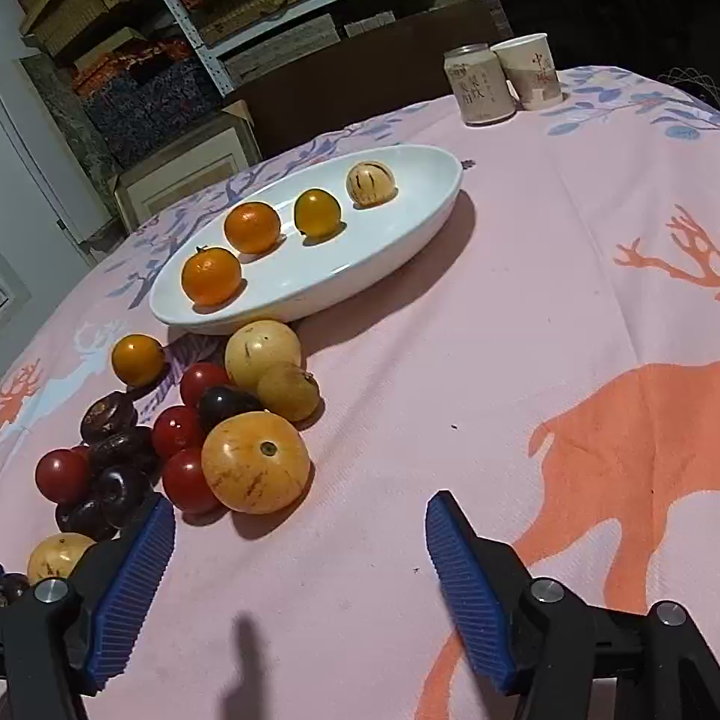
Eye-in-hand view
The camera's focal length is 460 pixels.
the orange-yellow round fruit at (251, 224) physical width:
1.9in
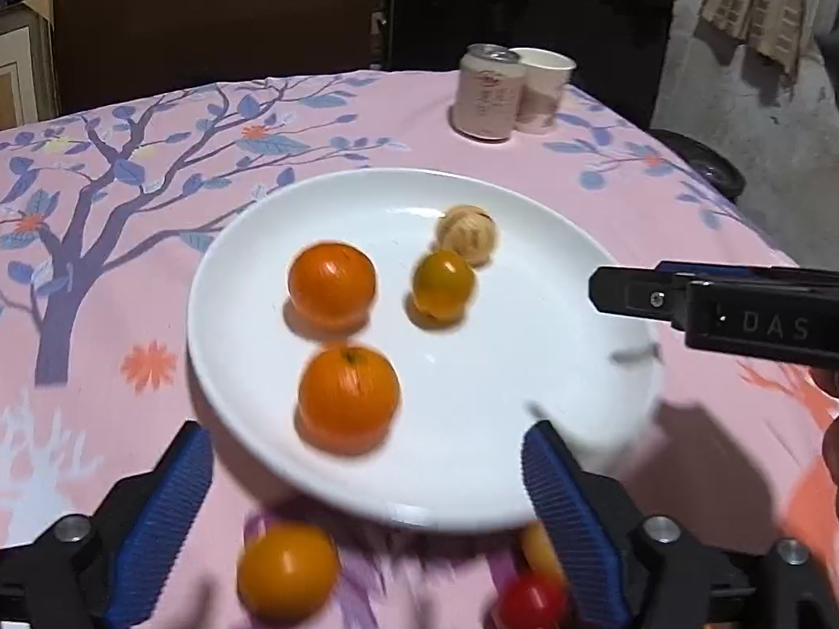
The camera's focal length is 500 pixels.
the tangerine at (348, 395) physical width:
1.7in
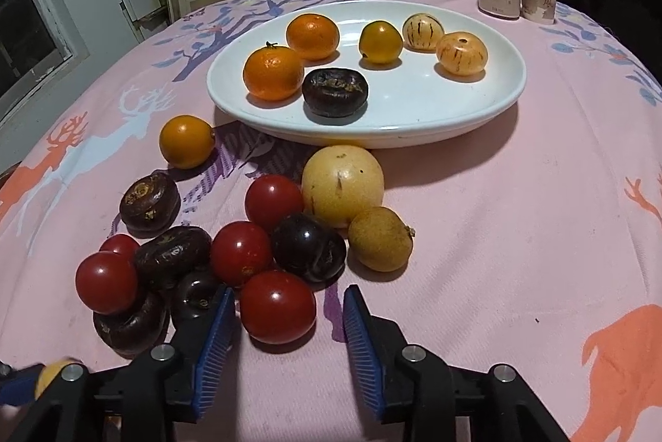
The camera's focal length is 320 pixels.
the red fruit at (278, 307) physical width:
1.2in
